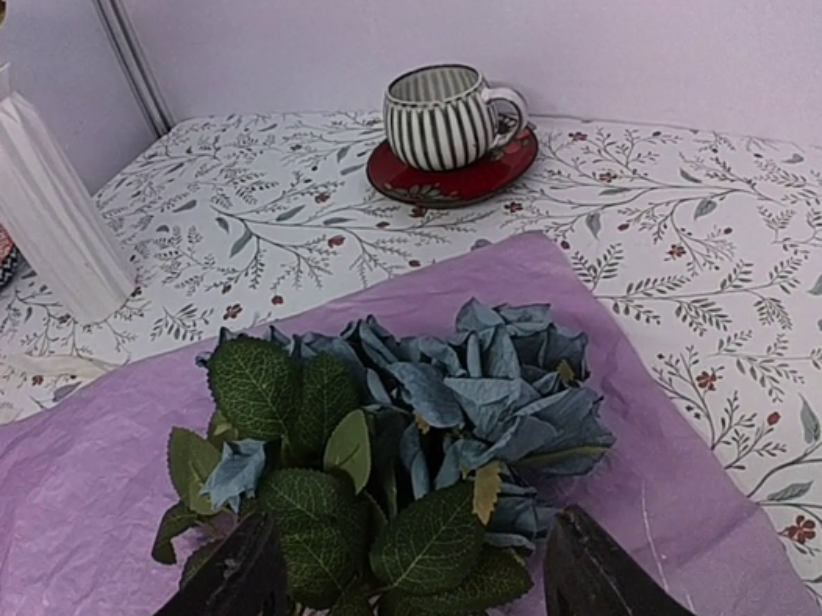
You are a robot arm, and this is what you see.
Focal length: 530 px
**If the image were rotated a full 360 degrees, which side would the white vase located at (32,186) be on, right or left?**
Left

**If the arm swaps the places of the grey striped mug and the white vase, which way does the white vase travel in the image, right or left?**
Right

